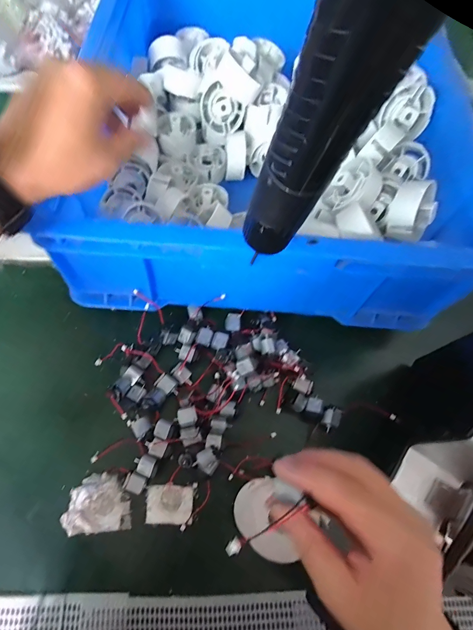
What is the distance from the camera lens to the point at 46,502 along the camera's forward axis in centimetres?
28.7

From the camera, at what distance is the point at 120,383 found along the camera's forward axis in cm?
32.3

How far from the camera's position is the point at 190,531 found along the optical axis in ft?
1.208

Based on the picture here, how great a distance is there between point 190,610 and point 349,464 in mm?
237

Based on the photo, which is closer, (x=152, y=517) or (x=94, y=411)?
(x=152, y=517)

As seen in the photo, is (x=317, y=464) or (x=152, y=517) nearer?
(x=317, y=464)

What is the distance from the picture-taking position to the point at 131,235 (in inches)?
10.50

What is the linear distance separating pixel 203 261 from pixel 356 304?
0.171 meters

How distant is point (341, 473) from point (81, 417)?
294 mm

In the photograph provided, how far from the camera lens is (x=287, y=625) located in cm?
25.2

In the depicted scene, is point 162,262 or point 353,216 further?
point 353,216

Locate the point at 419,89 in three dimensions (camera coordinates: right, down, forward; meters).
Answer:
(0.190, -0.231, 0.413)

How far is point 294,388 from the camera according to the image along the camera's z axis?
354mm

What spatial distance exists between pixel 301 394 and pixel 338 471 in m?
0.191

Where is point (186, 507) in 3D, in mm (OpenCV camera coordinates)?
(-51, 198, 289)

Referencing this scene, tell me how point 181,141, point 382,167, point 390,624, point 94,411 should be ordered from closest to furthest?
1. point 390,624
2. point 94,411
3. point 382,167
4. point 181,141

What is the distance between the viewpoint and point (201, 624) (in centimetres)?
24.3

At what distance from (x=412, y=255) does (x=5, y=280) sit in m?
0.429

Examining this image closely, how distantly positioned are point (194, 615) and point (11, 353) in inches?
13.19

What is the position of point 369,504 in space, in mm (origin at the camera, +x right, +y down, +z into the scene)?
(63, 92, 144)

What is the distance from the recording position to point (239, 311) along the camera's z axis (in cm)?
37.9

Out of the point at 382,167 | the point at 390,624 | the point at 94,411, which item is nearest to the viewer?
the point at 390,624

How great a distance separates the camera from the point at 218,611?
25.1cm
